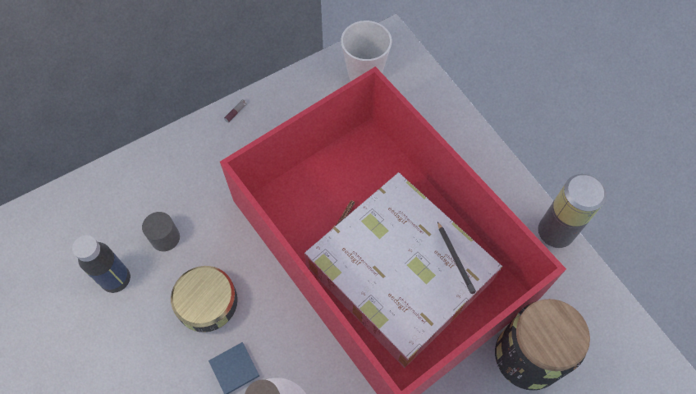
the surface at (640, 390) camera depth = 851 mm.
the box seen at (400, 268) distance from viewpoint = 863 mm.
the pencil seen at (456, 259) / the surface at (336, 74) distance = 395 mm.
depth at the surface at (336, 74) = 1071 mm.
